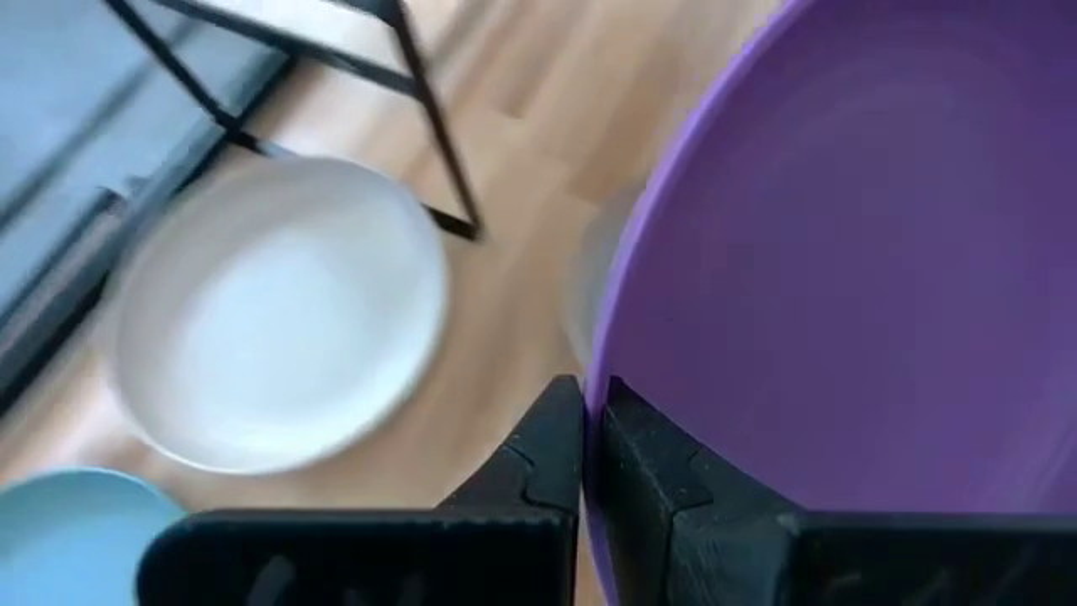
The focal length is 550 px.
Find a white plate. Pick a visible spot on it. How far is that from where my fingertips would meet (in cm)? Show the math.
Where the fingertips would meet: pixel (592, 402), depth ≈ 11.0 cm
White plate: pixel (275, 322), depth ≈ 34.1 cm
Forward = object depth - fingertip depth = 34.1 - 11.0 = 23.1 cm
Right of the fingertips ≈ -17.8 cm
Down from the fingertips ≈ -1.0 cm
Total distance = √(forward² + right² + down²) = √(23.1² + (-17.8)² + (-1.0)²) = 29.2 cm
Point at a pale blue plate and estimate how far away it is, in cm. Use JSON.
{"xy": [84, 515], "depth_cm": 29.0}
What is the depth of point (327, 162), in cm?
34.8
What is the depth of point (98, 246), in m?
0.352
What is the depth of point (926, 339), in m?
0.139
